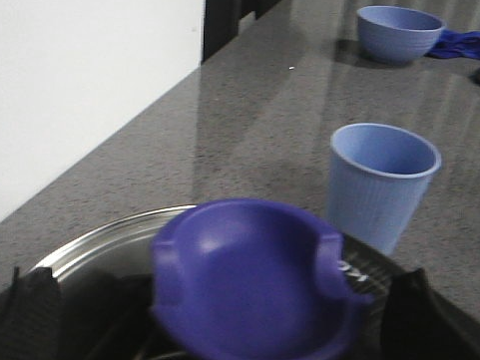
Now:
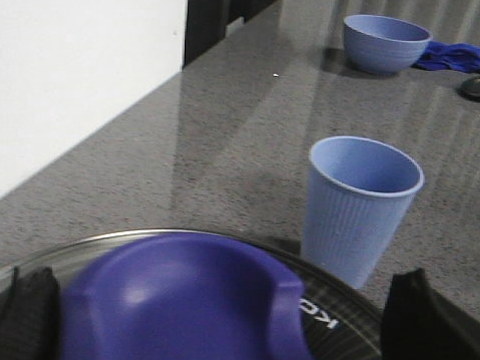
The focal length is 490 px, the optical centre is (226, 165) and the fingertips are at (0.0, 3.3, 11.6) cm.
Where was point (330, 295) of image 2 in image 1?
[360, 260]
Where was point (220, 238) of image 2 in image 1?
[269, 203]
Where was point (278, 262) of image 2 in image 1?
[321, 220]
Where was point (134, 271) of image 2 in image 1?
[203, 228]
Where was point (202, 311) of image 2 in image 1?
[259, 258]
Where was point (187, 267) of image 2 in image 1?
[245, 225]
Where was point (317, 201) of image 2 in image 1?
[339, 185]
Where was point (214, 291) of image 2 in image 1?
[269, 243]
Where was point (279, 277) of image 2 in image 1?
[322, 231]
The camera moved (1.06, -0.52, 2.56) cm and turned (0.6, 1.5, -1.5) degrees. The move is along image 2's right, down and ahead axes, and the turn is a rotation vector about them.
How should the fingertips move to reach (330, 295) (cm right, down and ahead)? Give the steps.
Match in image 1: (360, 260)
Lens distortion: small
With the camera's turn undone = (360, 260) rotated by (-0.6, -1.5, 1.5) degrees = (344, 268)
Shift in y = 268 − 295 = -27 px
Pixels from centre = 268 − 165 = 103 px
Depth = (focal length × move down − pixels from centre × move ahead) ÷ shift = (490 × (-0.52) − 103 × 2.56) ÷ (-27) = (-254.8 − 263.68) ÷ (-27) = -518.48 ÷ (-27) = 19.2 cm
Right of the camera = (x − centre x) × depth ÷ focal length = (330 − 226) × 19.2 ÷ 490 = 4.1 cm
Down from the camera = (y − centre y) × depth ÷ focal length = (295 − 165) × 19.2 ÷ 490 = 5.1 cm
From the fingertips = (right, down, depth) − fingertips = (4.1, 5.1, 19.2) − (0.0, 3.3, 11.6) = (4.1, 1.8, 7.6) cm
Between the fingers? no
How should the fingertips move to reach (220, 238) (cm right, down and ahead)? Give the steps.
Match in image 1: (269, 203)
Lens distortion: small
With the camera's turn undone = (269, 203) rotated by (-0.6, -1.5, 1.5) degrees = (255, 209)
Shift in x = 255 − 220 = 35 px
Pixels from centre = 255 − 226 = 29 px
Depth = (focal length × move right − pixels from centre × move ahead) ÷ shift = (490 × 1.06 − 29 × 2.56) ÷ 35 = (519.4 − 74.24) ÷ 35 = 445.16 ÷ 35 = 12.7 cm
Right of the camera = (x − centre x) × depth ÷ focal length = (220 − 226) × 12.7 ÷ 490 = -0.2 cm
Down from the camera = (y − centre y) × depth ÷ focal length = (238 − 165) × 12.7 ÷ 490 = 1.9 cm
From the fingertips = (right, down, depth) − fingertips = (-0.2, 1.9, 12.7) − (0.0, 3.3, 11.6) = (-0.2, -1.4, 1.1) cm
Between the fingers? maybe
